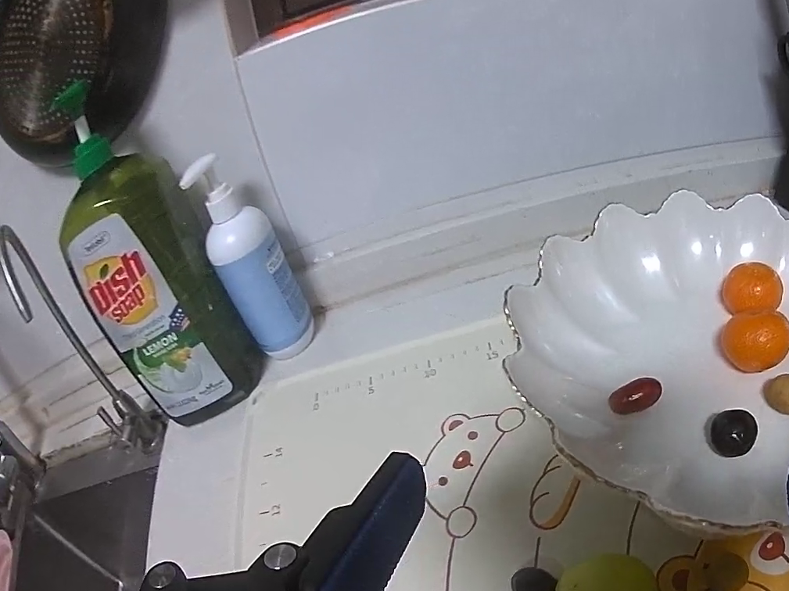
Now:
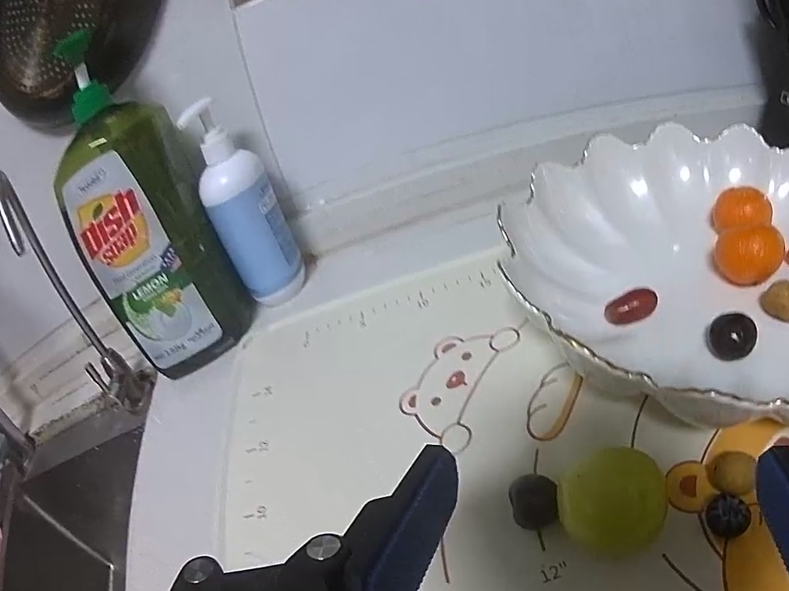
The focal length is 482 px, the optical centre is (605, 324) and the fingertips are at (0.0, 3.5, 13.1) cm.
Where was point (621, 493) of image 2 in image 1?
out of view
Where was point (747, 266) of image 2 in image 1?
[752, 356]
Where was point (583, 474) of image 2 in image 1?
[579, 583]
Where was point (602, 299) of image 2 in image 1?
[607, 388]
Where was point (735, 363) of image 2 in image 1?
[734, 459]
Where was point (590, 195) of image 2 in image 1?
[600, 271]
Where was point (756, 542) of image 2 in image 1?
out of view
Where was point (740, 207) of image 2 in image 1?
[751, 287]
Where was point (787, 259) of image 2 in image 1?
out of view
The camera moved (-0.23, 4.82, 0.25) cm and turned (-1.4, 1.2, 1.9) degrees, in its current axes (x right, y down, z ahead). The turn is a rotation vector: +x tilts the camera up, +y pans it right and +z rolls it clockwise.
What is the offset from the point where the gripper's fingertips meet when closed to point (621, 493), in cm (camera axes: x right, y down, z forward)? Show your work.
Same point in image 1: out of view, so can't triangulate
Estimated depth ≈ 18.7 cm
Right of the camera ≈ 0.7 cm
Down from the camera ≈ 6.8 cm
From the fingertips = (right, down, depth) - fingertips = (0.7, 6.8, 18.7) - (0.0, 3.5, 13.1) = (0.7, 3.3, 5.6) cm
Is that point where the fingertips would close? no
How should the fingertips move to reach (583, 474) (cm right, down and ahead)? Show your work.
Same point in image 1: (579, 583)
Lens distortion: too large to triangulate
Estimated depth ≈ 19.1 cm
Right of the camera ≈ -0.9 cm
Down from the camera ≈ 6.2 cm
From the fingertips = (right, down, depth) - fingertips = (-0.9, 6.2, 19.1) - (0.0, 3.5, 13.1) = (-0.9, 2.7, 6.0) cm
Is that point where the fingertips would close? no
